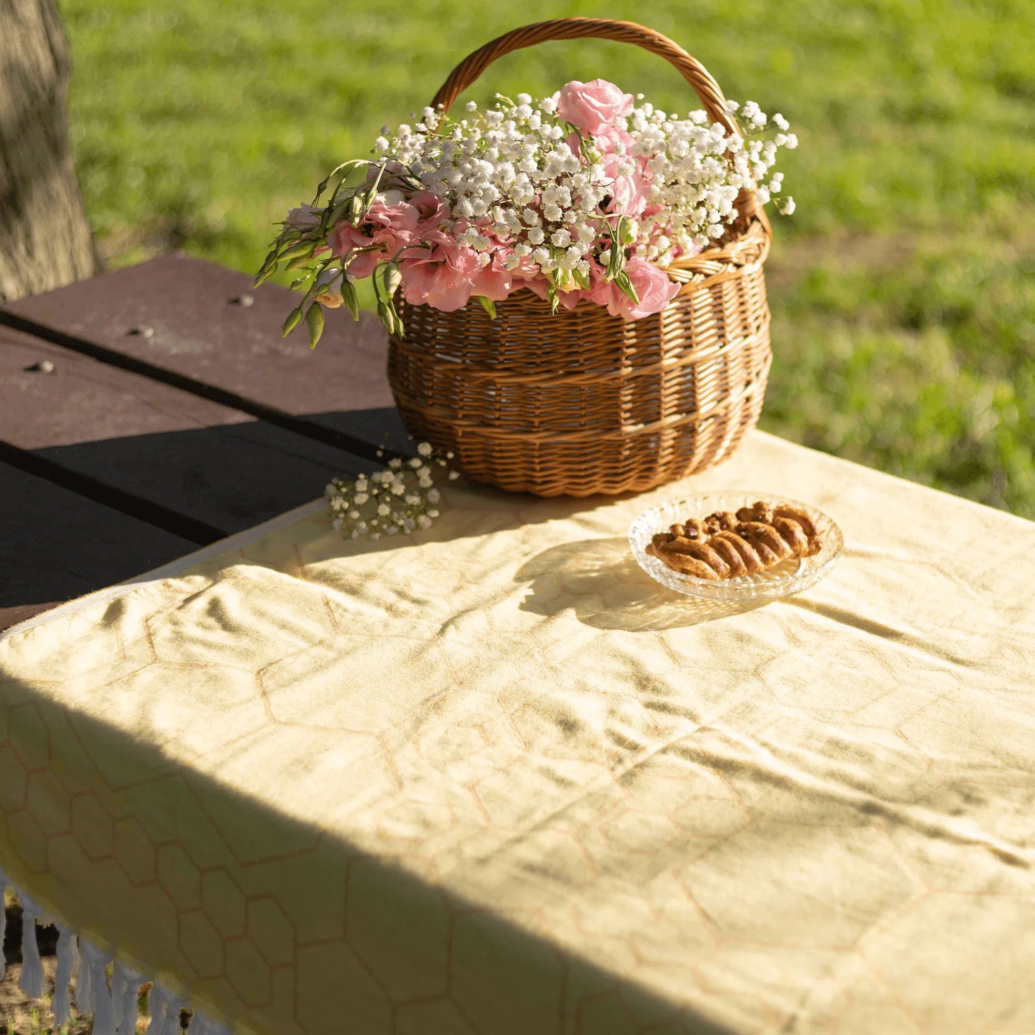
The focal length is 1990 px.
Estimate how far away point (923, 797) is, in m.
1.37
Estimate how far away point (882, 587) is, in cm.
161.1
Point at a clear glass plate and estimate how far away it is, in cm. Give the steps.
Location: (741, 585)
Endpoints: (629, 537), (834, 560)
Apparent span = √((834 − 629)² + (560 − 537)²) = 206 px
Real span ≈ 16.6 cm
Depth = focal length × real span ÷ apparent span = 1990 × 16.6 ÷ 206 = 160.4 cm
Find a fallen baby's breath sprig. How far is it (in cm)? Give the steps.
Location: (390, 497)
Endpoints: (331, 522), (455, 471)
Apparent span = √((455 − 331)² + (522 − 471)²) = 134 px
Real span ≈ 11.7 cm
Depth = focal length × real span ÷ apparent span = 1990 × 11.7 ÷ 134 = 173.8 cm
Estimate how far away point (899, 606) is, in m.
1.58
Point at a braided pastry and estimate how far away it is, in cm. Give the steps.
Location: (736, 541)
Endpoints: (647, 551), (816, 531)
Apparent span = √((816 − 647)² + (551 − 531)²) = 170 px
Real span ≈ 13.8 cm
Depth = focal length × real span ÷ apparent span = 1990 × 13.8 ÷ 170 = 161.5 cm
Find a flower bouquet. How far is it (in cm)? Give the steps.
Location: (544, 263)
Endpoints: (259, 275), (764, 254)
Apparent span = √((764 − 259)² + (275 − 254)²) = 505 px
Real span ≈ 40.6 cm
Depth = focal length × real span ÷ apparent span = 1990 × 40.6 ÷ 505 = 160.0 cm
